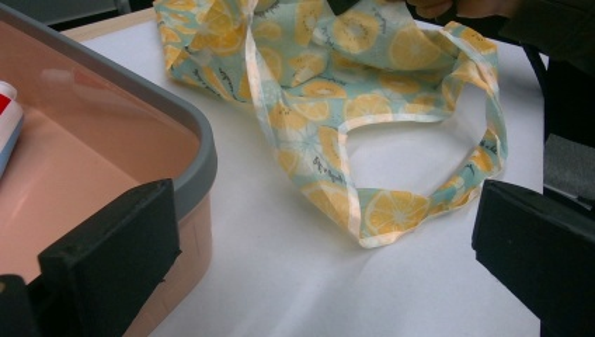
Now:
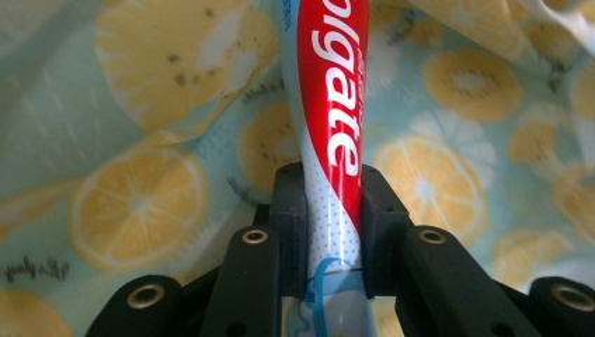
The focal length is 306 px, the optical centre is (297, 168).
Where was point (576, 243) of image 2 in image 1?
[437, 125]
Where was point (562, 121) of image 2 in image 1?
[436, 97]
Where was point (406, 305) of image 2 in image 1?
on the gripper
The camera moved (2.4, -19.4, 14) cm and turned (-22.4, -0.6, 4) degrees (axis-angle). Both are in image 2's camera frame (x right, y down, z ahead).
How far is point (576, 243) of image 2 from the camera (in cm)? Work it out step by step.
In image 1: (437, 125)
Lens distortion: small
Corrected for the turn = (437, 125) rotated by (22.4, 0.6, -4) degrees = (455, -24)
Shift in y = -24 - 243 = -267 px
Pixels from centre = -24 - 168 = -192 px
Depth = (focal length * move down - pixels from centre * move ahead) / shift = (306 * (-19.4) - (-192) * 14) / (-267) = (-5936.4 - (-2688)) / (-267) = -3248.4 / (-267) = 12.2 cm
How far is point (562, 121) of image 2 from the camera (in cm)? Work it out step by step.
In image 1: (436, 97)
Lens distortion: small
Corrected for the turn = (436, 97) rotated by (22.4, 0.6, -4) degrees = (458, -64)
Shift in y = -64 - 121 = -185 px
Pixels from centre = -64 - 168 = -232 px
Depth = (focal length * move down - pixels from centre * move ahead) / shift = (306 * (-19.4) - (-232) * 14) / (-185) = (-5936.4 - (-3248)) / (-185) = -2688.4 / (-185) = 14.5 cm
